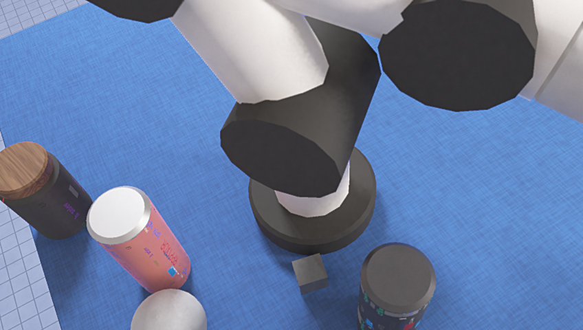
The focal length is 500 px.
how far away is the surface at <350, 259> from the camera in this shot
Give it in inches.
19.8 inches
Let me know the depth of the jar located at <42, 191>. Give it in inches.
18.7 inches
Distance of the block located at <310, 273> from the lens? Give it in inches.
18.6 inches
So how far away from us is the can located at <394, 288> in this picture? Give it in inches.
13.7 inches
